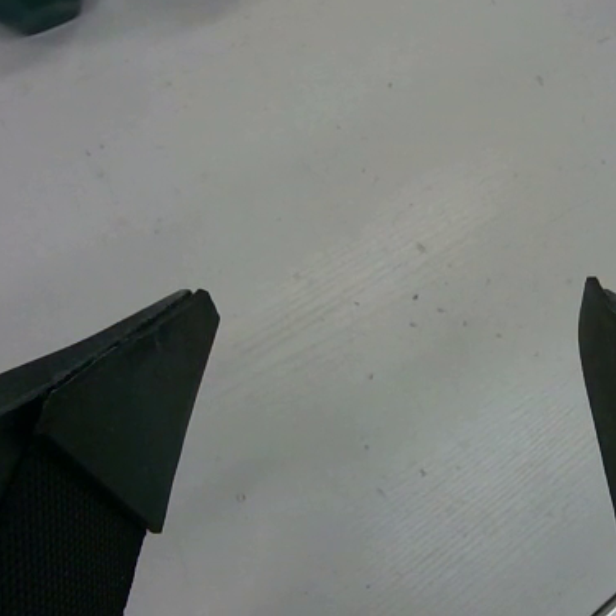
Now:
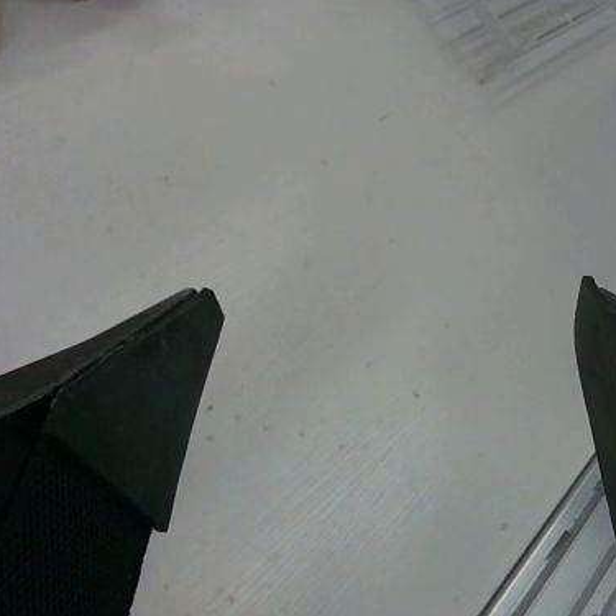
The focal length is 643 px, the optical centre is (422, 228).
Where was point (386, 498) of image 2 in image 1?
[574, 416]
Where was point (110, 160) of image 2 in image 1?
[342, 66]
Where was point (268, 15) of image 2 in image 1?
out of view
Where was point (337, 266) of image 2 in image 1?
[544, 184]
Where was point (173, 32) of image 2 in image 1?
out of view
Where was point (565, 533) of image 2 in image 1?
out of view
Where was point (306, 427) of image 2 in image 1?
[501, 333]
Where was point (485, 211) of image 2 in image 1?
out of view
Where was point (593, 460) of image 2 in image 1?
out of view
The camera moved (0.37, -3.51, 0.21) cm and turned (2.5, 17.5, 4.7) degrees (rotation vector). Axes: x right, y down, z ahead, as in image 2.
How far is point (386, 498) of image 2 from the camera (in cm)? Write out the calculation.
Match in image 1: (574, 416)
Lens distortion: small
With the camera's turn undone = (574, 416) rotated by (-2.5, -17.5, -4.7) degrees = (391, 436)
Disparity in y = 436 - 498 = -62 px
Pixels from centre = 436 - 228 = 208 px
Depth = (focal length * move down - pixels from centre * move ahead) / disparity = (643 * (-3.51) - 208 * 0.21) / (-62) = (-2256.93 - 43.68) / (-62) = -2300.61 / (-62) = 37.1 cm
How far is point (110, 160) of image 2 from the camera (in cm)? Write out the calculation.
Match in image 1: (342, 66)
Lens distortion: small
With the camera's turn undone = (342, 66) rotated by (-2.5, -17.5, -4.7) degrees = (116, 98)
Disparity in y = 98 - 160 = -62 px
Pixels from centre = 98 - 228 = -130 px
Depth = (focal length * move down - pixels from centre * move ahead) / disparity = (643 * (-3.51) - (-130) * 0.21) / (-62) = (-2256.93 - (-27.3)) / (-62) = -2229.63 / (-62) = 36.0 cm
